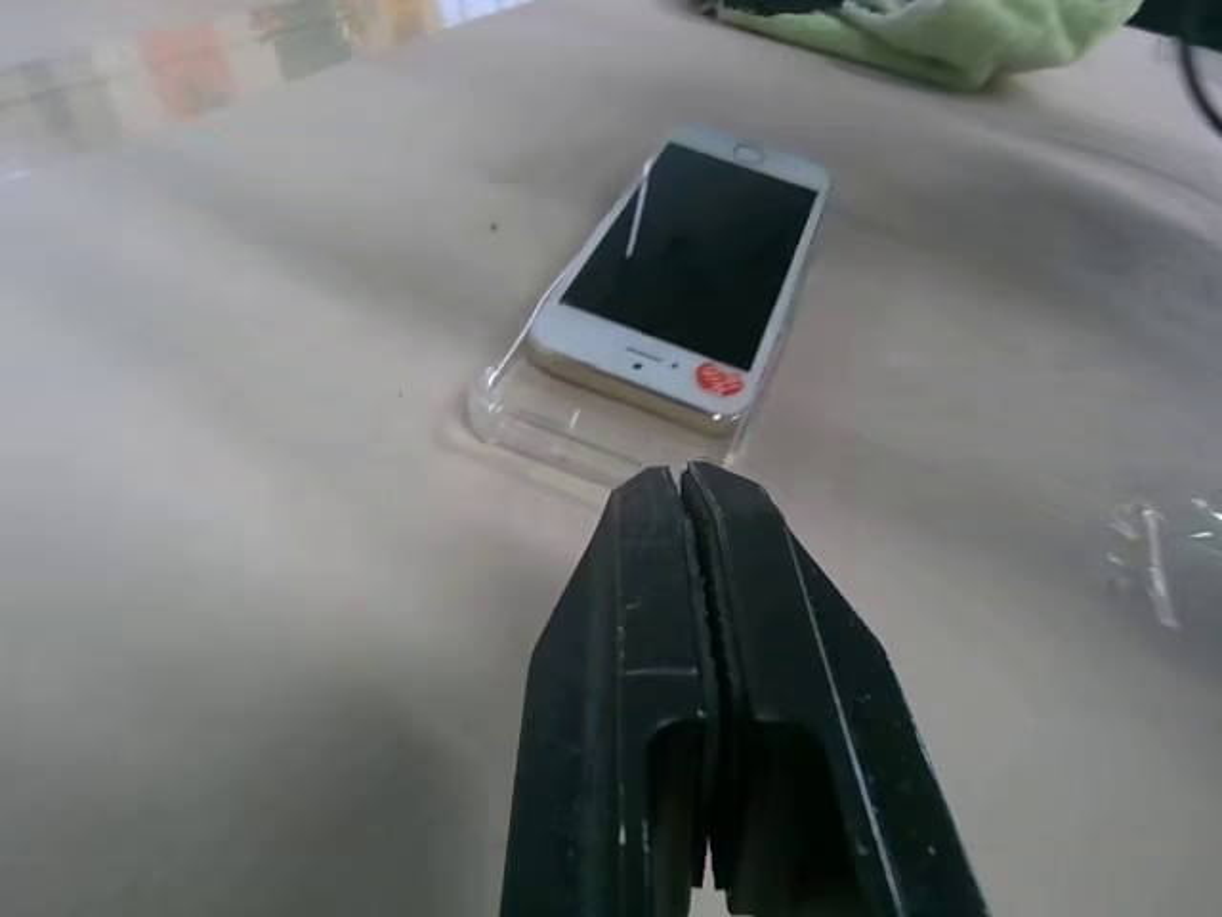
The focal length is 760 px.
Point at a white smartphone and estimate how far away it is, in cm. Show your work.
Location: (669, 314)
Edges: (594, 235), (791, 308)
Size in pixels = √((791 - 594)² + (308 - 235)²) = 210 px
Actual size ≈ 5.6 cm
Distance from the camera = focal length · actual size / size in pixels = 760 · 5.6 / 210 = 20.3 cm
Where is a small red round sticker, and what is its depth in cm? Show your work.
Location: (718, 381)
Edges: (695, 372), (742, 389)
Size in pixels = √((742 - 695)² + (389 - 372)²) = 50 px
Actual size ≈ 1.1 cm
Distance from the camera = focal length · actual size / size in pixels = 760 · 1.1 / 50 = 16.7 cm
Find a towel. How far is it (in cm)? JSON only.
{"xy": [944, 42], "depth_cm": 33.6}
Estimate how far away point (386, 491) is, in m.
0.143
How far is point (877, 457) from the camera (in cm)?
17.3
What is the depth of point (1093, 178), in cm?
31.5
